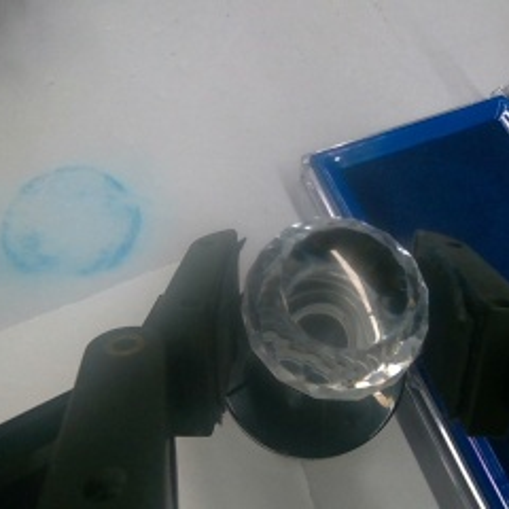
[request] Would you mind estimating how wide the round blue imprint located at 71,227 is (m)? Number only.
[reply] 0.047
